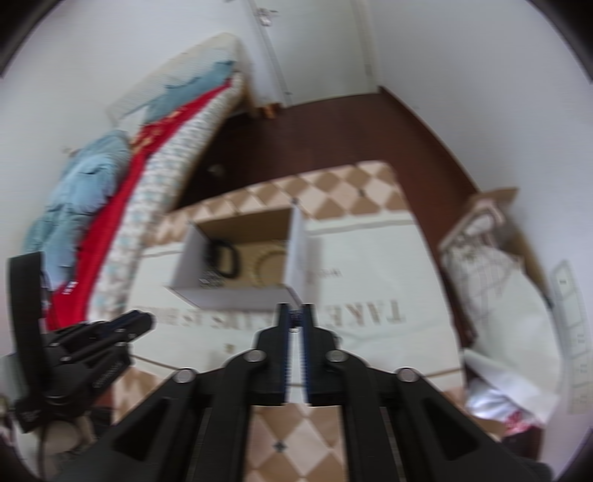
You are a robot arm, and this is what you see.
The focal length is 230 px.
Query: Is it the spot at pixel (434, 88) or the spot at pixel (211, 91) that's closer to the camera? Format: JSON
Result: {"value": "spot at pixel (434, 88)"}
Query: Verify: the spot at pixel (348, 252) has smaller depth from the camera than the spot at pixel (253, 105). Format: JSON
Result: {"value": true}
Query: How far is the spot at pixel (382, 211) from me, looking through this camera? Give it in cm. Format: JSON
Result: {"value_cm": 34.8}
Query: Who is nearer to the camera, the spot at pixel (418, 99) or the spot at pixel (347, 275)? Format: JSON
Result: {"value": "spot at pixel (347, 275)"}
